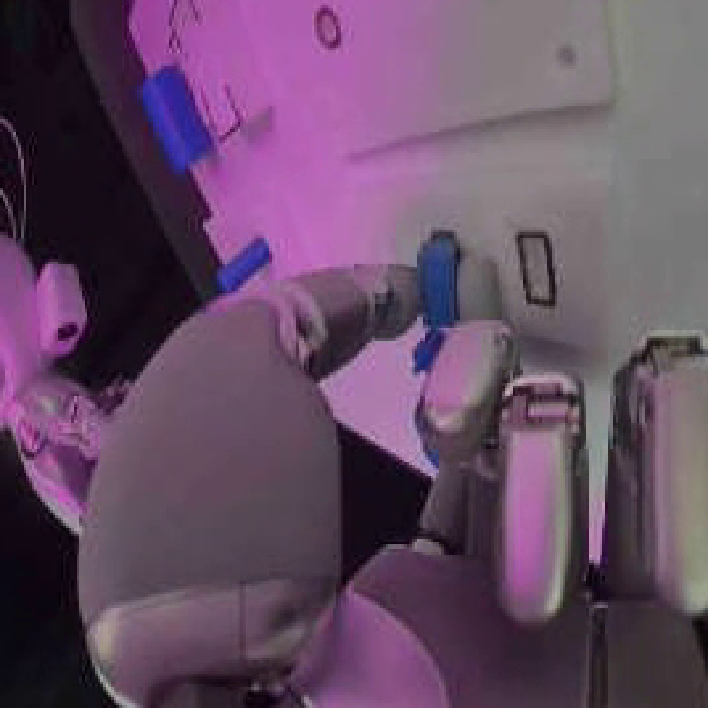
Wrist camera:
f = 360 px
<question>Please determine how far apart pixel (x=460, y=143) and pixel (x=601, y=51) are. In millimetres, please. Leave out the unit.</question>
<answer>53</answer>
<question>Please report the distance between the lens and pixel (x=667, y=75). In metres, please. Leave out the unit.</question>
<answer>0.054</answer>
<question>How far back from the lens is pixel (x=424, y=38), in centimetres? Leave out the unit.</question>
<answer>9.1</answer>
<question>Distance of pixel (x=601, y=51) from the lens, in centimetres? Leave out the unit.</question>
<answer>6.0</answer>
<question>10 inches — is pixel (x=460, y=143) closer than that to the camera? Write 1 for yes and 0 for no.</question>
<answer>1</answer>
